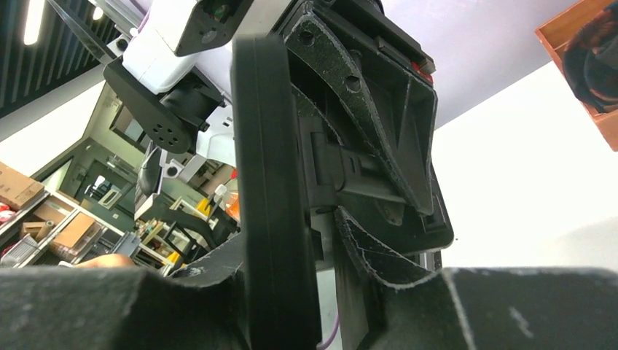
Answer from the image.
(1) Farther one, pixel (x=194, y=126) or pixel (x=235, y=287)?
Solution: pixel (x=194, y=126)
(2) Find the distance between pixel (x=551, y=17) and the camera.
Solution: Estimated at 19.6 in.
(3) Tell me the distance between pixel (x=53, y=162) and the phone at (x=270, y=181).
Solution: The distance is about 206.1 in.
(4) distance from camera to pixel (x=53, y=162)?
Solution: Somewhere near 161.6 in.
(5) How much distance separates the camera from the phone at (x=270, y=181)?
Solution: About 2.8 in.
